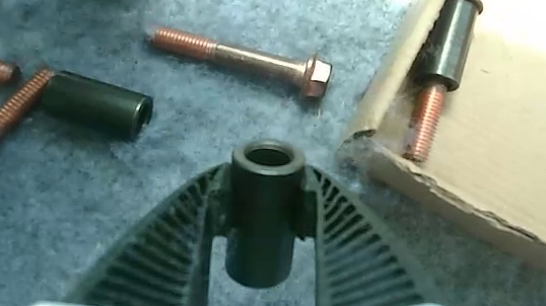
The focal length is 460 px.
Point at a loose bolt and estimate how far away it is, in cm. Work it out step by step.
Location: (248, 61)
Edges: (158, 27), (326, 83)
Apparent size = √((326 − 158)² + (83 − 27)²) = 177 px
Actual size ≈ 7.0 cm
Distance from the camera = focal length × actual size ÷ apparent size = 460 × 7.0 ÷ 177 = 18.2 cm
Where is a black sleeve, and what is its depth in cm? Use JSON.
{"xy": [265, 234], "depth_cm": 11.6}
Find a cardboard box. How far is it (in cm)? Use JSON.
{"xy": [500, 154], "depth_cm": 18.3}
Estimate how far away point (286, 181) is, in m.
0.112
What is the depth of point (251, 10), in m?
0.193
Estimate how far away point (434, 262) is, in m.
0.172
